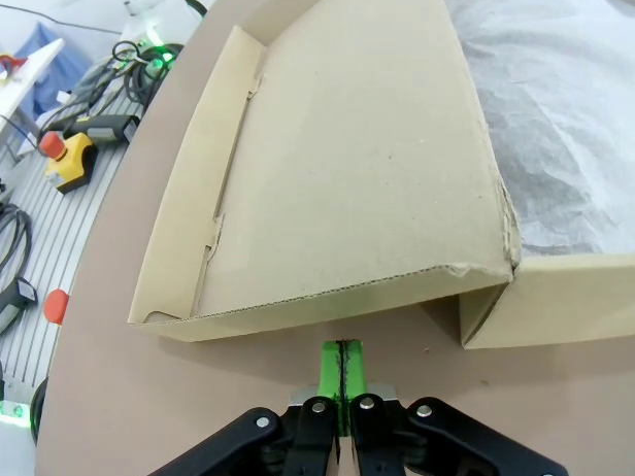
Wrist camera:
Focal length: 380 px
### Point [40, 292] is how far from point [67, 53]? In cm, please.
about 147.2 centimetres

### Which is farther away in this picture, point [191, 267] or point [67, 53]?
point [67, 53]

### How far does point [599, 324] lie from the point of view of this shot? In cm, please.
about 13.7 centimetres

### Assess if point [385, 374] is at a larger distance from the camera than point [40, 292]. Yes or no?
no

